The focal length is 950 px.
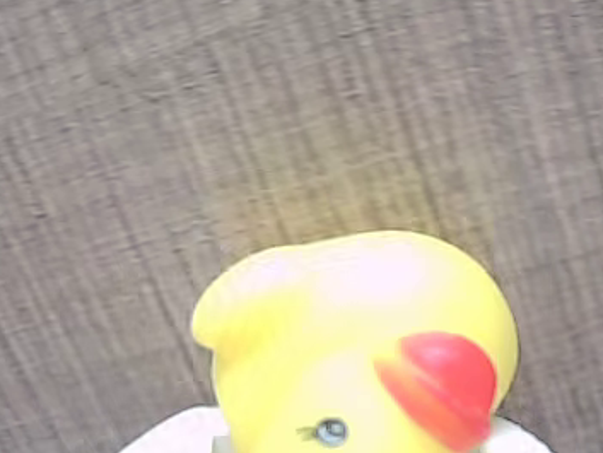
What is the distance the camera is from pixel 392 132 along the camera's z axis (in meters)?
0.102

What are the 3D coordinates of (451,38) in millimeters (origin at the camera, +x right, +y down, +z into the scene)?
(16, -20, 97)

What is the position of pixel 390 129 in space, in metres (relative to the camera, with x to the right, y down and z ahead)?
(0.010, -0.011, 0.102)

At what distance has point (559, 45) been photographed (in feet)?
0.316

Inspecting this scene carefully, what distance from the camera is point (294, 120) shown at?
0.336 feet

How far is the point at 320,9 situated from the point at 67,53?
2.9cm

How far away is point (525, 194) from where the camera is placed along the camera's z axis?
0.338 ft

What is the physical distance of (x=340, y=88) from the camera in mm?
101

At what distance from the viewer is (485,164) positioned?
0.335 feet

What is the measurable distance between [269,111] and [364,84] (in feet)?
0.036

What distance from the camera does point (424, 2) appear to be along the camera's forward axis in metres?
0.096

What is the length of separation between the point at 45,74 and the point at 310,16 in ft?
0.101

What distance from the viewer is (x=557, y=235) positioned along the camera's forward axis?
0.105 m

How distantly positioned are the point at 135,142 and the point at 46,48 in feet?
0.050

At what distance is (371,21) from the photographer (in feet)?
0.321

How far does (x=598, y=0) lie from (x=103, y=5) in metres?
0.054

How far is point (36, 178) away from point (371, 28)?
0.042 metres

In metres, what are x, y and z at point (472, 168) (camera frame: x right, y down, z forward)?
(0.019, -0.006, 0.102)
